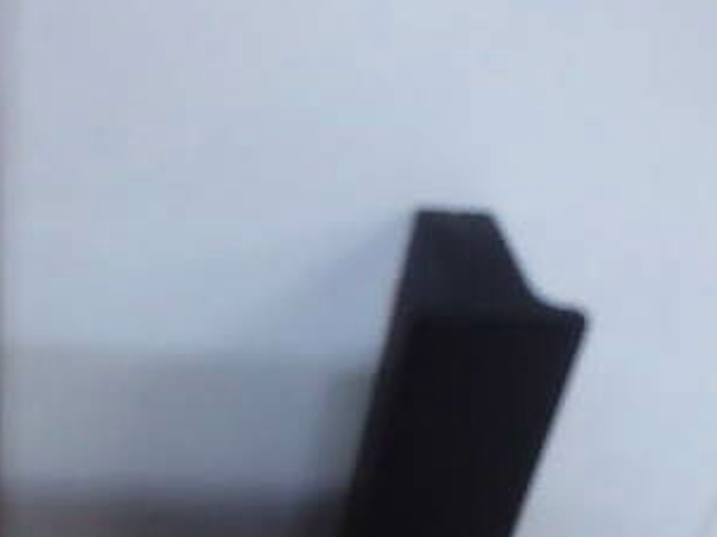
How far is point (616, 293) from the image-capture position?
9.7 cm

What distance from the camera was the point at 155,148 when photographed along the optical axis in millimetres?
86

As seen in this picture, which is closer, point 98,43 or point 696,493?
point 98,43

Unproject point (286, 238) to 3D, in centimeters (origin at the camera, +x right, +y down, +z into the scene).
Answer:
(-0.6, -0.2, 9.1)

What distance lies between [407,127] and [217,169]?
1.6 cm

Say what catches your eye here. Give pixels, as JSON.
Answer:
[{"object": "handle", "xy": [445, 514]}]

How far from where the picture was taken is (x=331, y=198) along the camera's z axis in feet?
0.294

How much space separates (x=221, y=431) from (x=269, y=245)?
0.71 inches

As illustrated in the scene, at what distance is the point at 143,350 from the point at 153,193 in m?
0.015

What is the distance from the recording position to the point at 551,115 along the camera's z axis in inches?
3.52

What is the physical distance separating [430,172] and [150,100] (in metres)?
0.023

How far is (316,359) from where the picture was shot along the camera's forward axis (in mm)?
92

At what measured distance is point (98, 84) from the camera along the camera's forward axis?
0.084 metres

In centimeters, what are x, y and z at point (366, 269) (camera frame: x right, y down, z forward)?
(0.1, 0.0, 9.0)

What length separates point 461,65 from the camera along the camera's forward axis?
3.40 inches

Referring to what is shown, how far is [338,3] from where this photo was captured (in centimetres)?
8.3
